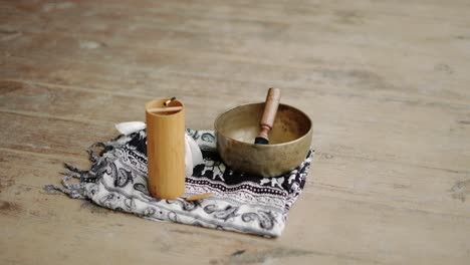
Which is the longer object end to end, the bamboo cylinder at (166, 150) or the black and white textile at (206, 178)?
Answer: The black and white textile
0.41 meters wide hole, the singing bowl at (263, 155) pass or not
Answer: Yep
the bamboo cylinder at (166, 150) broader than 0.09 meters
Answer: Nope
